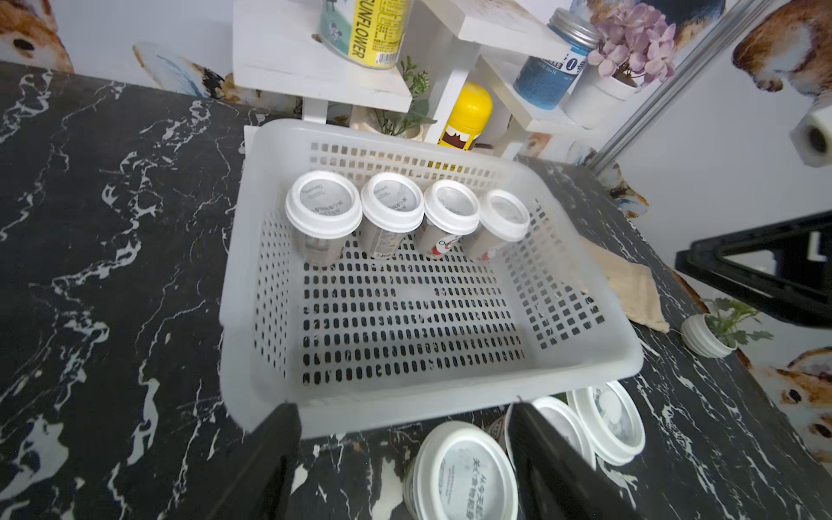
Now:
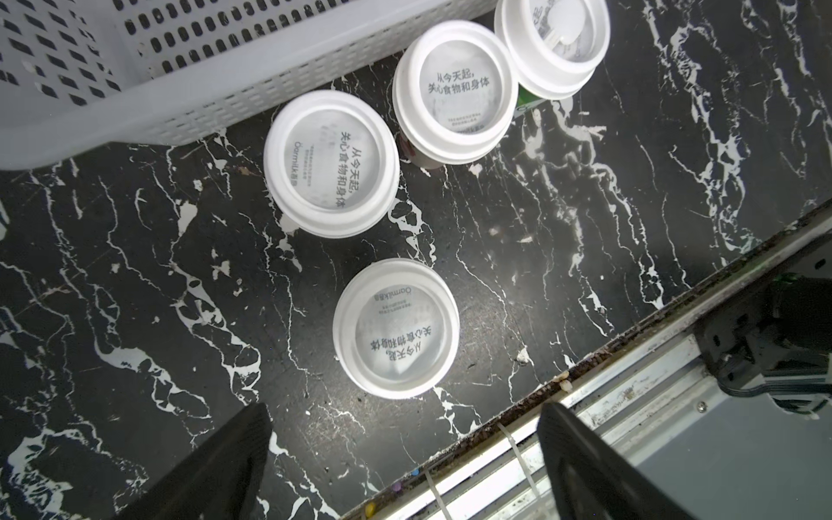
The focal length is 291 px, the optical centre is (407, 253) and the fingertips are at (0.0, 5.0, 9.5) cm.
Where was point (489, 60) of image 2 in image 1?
[569, 425]
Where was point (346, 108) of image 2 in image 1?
[481, 442]
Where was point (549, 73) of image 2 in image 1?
[611, 448]
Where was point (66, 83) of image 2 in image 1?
[273, 361]
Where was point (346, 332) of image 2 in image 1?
out of view
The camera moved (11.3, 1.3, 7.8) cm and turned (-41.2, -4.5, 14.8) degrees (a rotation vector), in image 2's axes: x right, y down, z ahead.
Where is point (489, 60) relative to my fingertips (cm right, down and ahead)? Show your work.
In image 1: (569, 425)
Lens distortion: small
With the camera's turn undone = (569, 425) rotated by (41.2, 4.5, -14.8) degrees = (595, 156)
Disparity in x = 595 − 489 = 106 px
Pixels from centre = 595 − 407 = 188 px
Depth = (focal length × move right − pixels from centre × move ahead) / disparity = (291 × 11.3 − 188 × 7.8) / 106 = (3288.3 − 1466.4) / 106 = 1821.9 / 106 = 17.2 cm
Right of the camera ≈ 4.9 cm
Down from the camera ≈ -10.7 cm
From the fingertips = (right, down, depth) − fingertips = (4.9, -10.7, 17.2) − (0.0, 5.0, 9.5) = (4.9, -15.7, 7.7) cm
Is that point where the fingertips would close? no
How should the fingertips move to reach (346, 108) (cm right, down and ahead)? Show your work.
In image 1: (481, 442)
Lens distortion: small
With the camera's turn undone = (481, 442) rotated by (41.2, 4.5, -14.8) degrees = (510, 190)
Disparity in x = 510 − 346 = 164 px
Pixels from centre = 510 − 407 = 103 px
Depth = (focal length × move right − pixels from centre × move ahead) / disparity = (291 × 11.3 − 103 × 7.8) / 164 = (3288.3 − 803.4) / 164 = 2484.9 / 164 = 15.2 cm
Right of the camera ≈ -3.2 cm
Down from the camera ≈ -7.1 cm
From the fingertips = (right, down, depth) − fingertips = (-3.2, -7.1, 15.2) − (0.0, 5.0, 9.5) = (-3.2, -12.1, 5.7) cm
Is that point where the fingertips would close? no
